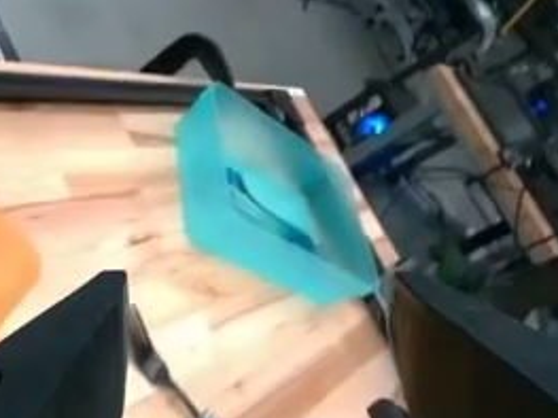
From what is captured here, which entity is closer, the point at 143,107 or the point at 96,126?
the point at 96,126

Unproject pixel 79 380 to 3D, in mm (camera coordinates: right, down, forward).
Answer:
(-21, 18, 72)

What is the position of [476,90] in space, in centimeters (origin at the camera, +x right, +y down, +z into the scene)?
(60.9, -37.5, 222.9)

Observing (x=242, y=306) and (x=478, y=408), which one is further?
(x=242, y=306)

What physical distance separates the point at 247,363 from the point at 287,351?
72 millimetres

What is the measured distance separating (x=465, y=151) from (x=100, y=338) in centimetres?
211.6

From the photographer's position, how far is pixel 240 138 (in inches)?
31.18

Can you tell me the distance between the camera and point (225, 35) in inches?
119.94

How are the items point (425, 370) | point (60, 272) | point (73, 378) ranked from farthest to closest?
1. point (60, 272)
2. point (425, 370)
3. point (73, 378)

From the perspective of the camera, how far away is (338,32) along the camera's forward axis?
434.6 cm

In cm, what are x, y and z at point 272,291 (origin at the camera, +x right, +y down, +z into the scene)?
(-0.9, 8.6, 72.6)

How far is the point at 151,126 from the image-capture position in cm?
69.9

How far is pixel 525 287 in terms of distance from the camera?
0.799 meters

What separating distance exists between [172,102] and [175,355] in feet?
0.997

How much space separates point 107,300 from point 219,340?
0.539m

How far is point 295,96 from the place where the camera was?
1016mm

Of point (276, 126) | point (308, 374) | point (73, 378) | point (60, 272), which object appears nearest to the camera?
point (73, 378)

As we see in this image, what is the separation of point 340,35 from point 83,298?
4427 mm

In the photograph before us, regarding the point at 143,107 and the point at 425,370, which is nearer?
the point at 425,370

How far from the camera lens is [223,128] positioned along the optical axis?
77.0cm

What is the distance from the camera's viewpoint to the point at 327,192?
884 millimetres

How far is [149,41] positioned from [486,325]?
2.551 m

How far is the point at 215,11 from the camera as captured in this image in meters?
3.095
